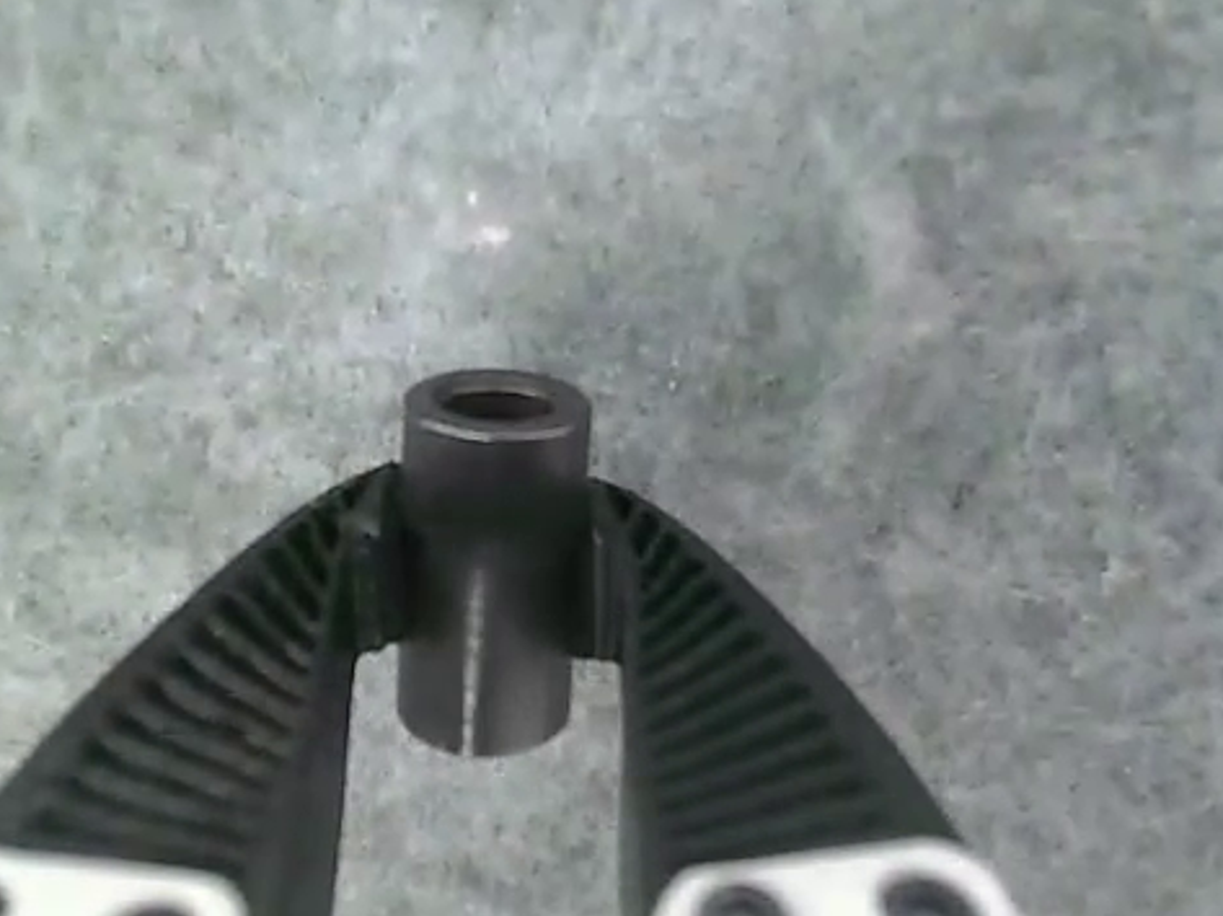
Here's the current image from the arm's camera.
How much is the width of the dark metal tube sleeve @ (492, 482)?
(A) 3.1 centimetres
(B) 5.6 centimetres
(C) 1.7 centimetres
C
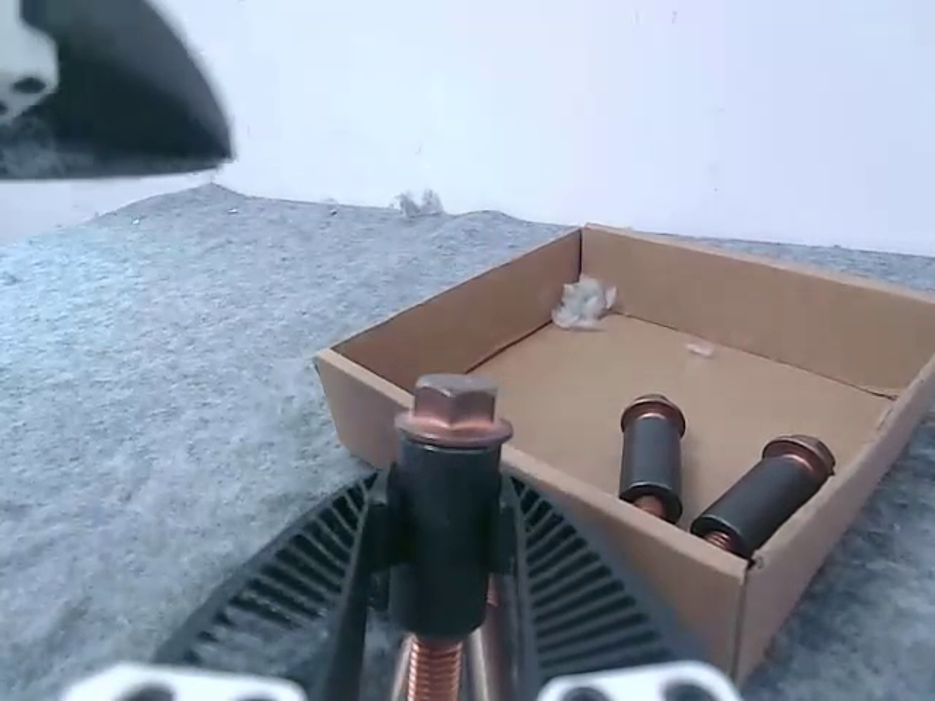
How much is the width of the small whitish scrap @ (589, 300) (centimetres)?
2.1 centimetres
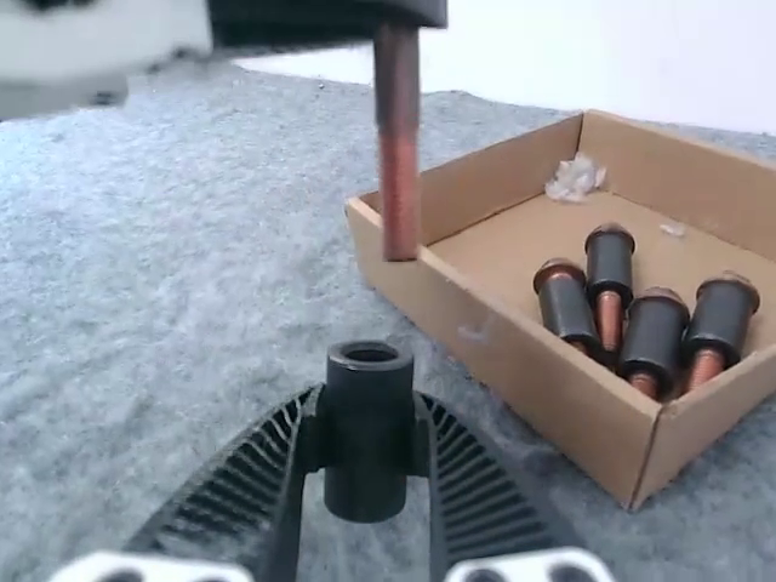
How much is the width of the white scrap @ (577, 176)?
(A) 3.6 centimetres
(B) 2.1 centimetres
B
